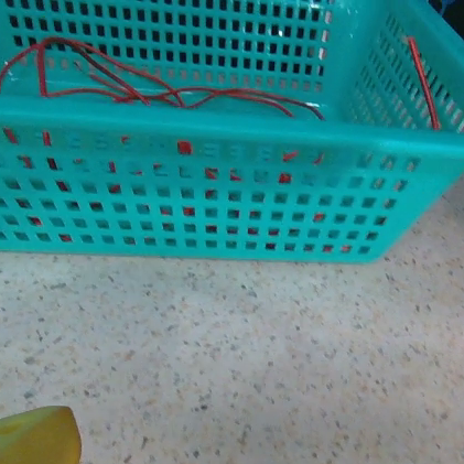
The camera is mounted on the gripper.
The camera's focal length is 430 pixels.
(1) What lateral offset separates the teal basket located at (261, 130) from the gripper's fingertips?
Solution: 1 centimeter to the left to line up with the teal basket.
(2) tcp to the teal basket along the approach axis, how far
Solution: That'd be 9 centimeters.
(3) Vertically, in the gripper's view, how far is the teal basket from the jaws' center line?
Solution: Should be 5 centimeters up.
